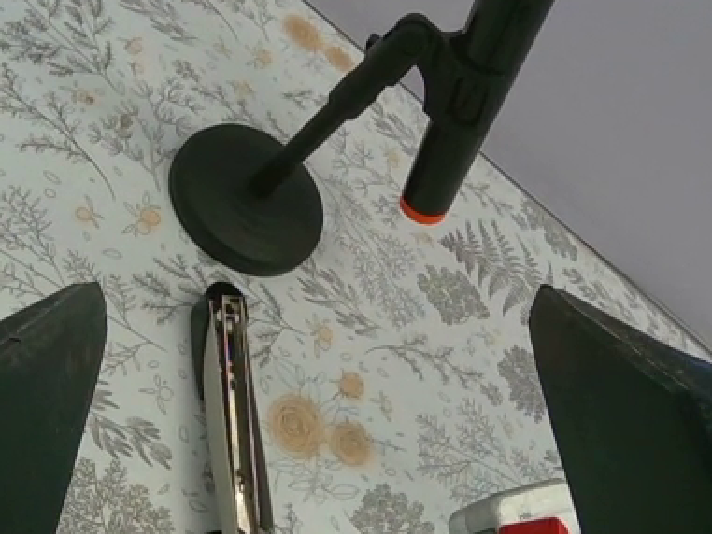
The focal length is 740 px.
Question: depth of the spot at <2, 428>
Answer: 10.3 centimeters.

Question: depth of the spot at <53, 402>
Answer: 12.2 centimeters.

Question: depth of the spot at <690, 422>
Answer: 8.9 centimeters.

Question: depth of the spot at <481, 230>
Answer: 66.2 centimeters.

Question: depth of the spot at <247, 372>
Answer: 41.0 centimeters.

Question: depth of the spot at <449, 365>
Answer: 55.6 centimeters.

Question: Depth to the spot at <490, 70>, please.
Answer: 37.7 centimeters.

